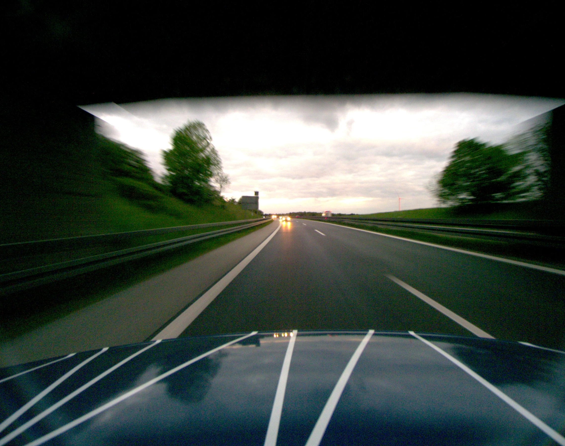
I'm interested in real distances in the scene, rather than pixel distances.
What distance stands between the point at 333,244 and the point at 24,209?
35.5 ft

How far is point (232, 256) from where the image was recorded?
9628 mm

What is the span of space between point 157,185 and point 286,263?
18.8 m

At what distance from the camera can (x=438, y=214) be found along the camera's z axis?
37.7 m

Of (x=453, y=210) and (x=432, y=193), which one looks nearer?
(x=453, y=210)

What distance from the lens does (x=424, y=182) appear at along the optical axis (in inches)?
1635

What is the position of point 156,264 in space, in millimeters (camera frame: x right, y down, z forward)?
(-4122, 1379, 7789)

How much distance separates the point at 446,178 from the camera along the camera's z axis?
32.4m

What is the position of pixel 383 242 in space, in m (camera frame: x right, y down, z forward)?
(5.20, 1.03, 11.41)

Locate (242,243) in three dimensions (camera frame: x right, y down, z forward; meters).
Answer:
(-2.45, 1.25, 14.21)

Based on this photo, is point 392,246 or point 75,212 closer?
point 75,212

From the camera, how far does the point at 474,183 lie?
28.3 m

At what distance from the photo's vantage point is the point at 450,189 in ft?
111

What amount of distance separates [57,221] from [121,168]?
14.7 meters

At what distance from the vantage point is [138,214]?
15.0 metres

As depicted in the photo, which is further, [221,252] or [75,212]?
[221,252]

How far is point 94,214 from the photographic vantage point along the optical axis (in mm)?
8382

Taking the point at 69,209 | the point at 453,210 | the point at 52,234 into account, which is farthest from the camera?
the point at 453,210

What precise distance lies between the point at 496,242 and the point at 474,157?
2985 centimetres

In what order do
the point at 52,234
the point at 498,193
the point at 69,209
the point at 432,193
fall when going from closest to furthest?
the point at 52,234 < the point at 69,209 < the point at 498,193 < the point at 432,193

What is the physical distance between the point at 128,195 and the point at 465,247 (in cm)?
1967

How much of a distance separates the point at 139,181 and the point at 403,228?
21664mm

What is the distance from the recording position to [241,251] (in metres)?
10.8
